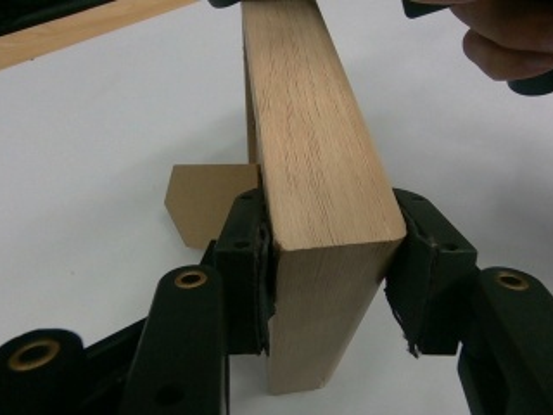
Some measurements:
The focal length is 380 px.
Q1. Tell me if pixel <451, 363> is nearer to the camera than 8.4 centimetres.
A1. no

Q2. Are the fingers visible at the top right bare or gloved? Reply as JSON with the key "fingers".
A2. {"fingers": "bare"}

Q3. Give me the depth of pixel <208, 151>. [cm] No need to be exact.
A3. 26 centimetres

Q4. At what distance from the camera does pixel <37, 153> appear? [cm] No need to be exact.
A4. 25 centimetres

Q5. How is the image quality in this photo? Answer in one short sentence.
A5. The photo is slightly soft and grainy, but the main objects are clear.

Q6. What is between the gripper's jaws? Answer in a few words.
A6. a pale wooden block

